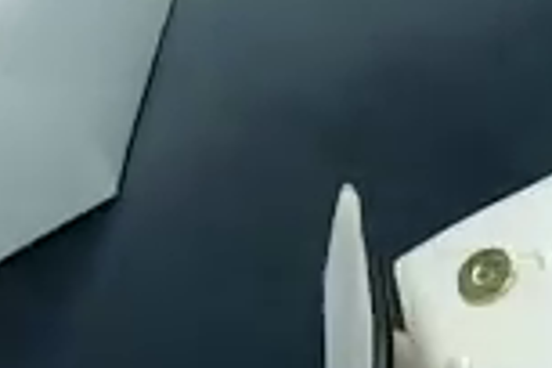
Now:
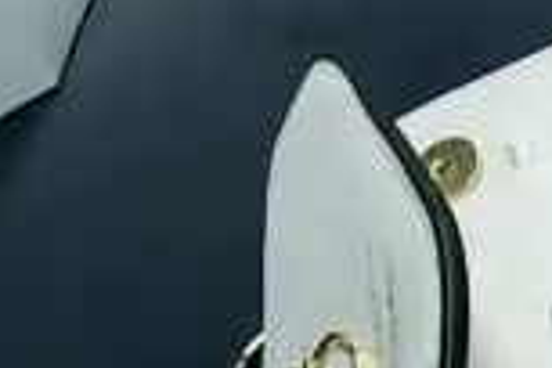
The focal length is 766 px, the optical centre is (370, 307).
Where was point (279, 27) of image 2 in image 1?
[319, 135]
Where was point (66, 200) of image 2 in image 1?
[135, 300]
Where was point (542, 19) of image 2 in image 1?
out of view
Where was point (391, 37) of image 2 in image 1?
[426, 145]
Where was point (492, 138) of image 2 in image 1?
[523, 247]
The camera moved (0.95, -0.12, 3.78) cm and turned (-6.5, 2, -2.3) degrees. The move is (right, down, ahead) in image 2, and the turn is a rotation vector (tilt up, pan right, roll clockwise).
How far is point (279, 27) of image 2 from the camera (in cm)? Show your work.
Match in image 1: (319, 135)
Lens distortion: too large to triangulate
Depth by eye ≈ 34.9 cm
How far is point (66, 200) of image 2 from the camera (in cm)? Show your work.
Match in image 1: (135, 300)
Lens distortion: too large to triangulate
Depth by eye ≈ 34.2 cm
